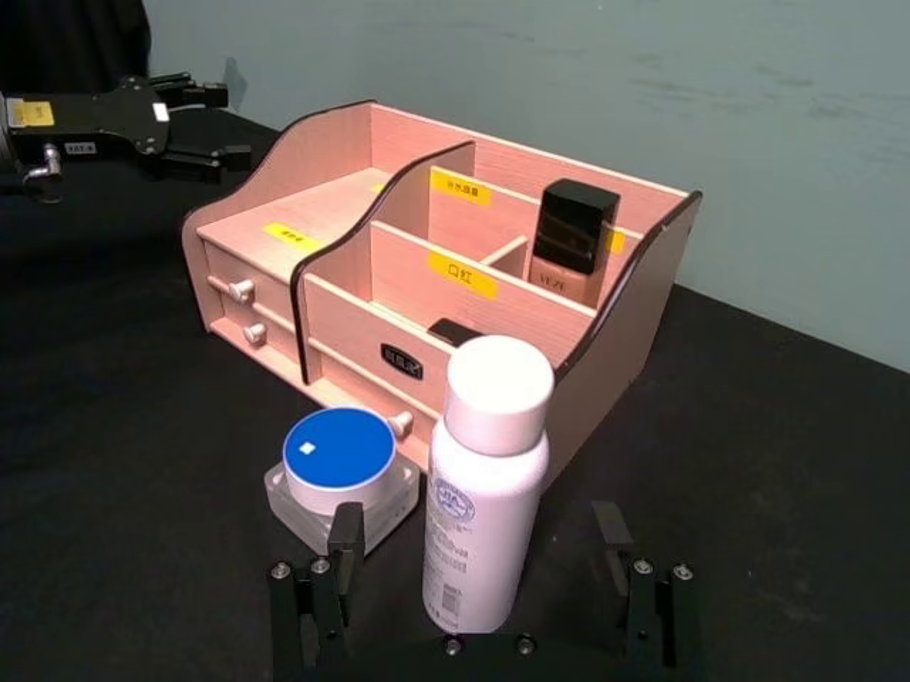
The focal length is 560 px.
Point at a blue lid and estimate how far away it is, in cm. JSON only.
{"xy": [339, 446], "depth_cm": 27.0}
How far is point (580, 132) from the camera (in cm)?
53.0
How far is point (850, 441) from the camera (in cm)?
36.3
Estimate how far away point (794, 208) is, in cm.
44.2
